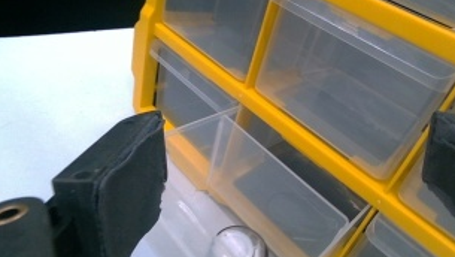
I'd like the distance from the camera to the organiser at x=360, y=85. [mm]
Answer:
190mm
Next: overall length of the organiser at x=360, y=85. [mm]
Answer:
109mm
